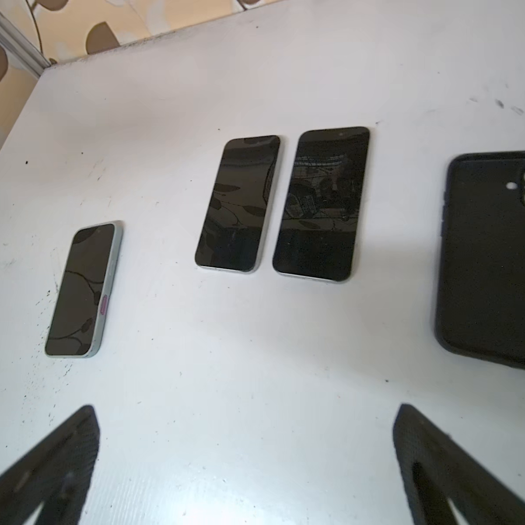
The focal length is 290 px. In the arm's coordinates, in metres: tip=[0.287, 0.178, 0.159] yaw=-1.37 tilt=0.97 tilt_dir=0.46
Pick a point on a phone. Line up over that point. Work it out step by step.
Phone: at (315, 243)
Going straight down, the gripper lands at: (312, 415)
Gap right in the image: about 0.018 m
Gap up in the image: about 0.128 m
Image right, in the arm's axes = (cos(yaw), sin(yaw)) = (cos(-1.37), sin(-1.37)) = (0.199, -0.980)
Image up, in the arm's axes = (-sin(yaw), cos(yaw)) = (0.980, 0.199)
Move = gap right * image right + gap up * image up = 0.018 * (0.199, -0.980) + 0.128 * (0.980, 0.199) = (0.129, 0.008) m
New position = tip + move = (0.287, 0.178) + (0.129, 0.008) = (0.416, 0.186) m
Length of the move = sqrt(0.129^2 + 0.008^2) = 0.129 m
Already lined up (within 0.02 m)? 0.129 >= 0.02, so no
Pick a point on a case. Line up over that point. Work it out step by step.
Case: at (508, 312)
Going straight down, the gripper lands at: (312, 415)
Gap right in the image: about 0.137 m
Gap up in the image: about 0.059 m
Image right, in the arm's axes = (cos(yaw), sin(yaw)) = (cos(-1.37), sin(-1.37)) = (0.199, -0.980)
Image up, in the arm's axes = (-sin(yaw), cos(yaw)) = (0.980, 0.199)
Move = gap right * image right + gap up * image up = 0.137 * (0.199, -0.980) + 0.059 * (0.980, 0.199) = (0.085, -0.123) m
New position = tip + move = (0.287, 0.178) + (0.085, -0.123) = (0.372, 0.055) m
Length of the move = sqrt(0.085^2 + (-0.123)^2) = 0.150 m
Already lined up (within 0.02 m)? 0.150 >= 0.02, so no
